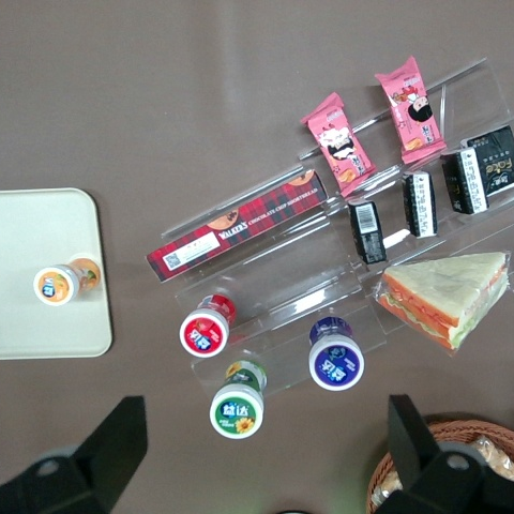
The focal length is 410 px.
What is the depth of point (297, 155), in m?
0.601
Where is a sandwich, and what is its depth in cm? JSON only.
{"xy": [443, 297], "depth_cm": 39.9}
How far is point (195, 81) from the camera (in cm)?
58.6
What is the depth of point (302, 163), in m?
0.602
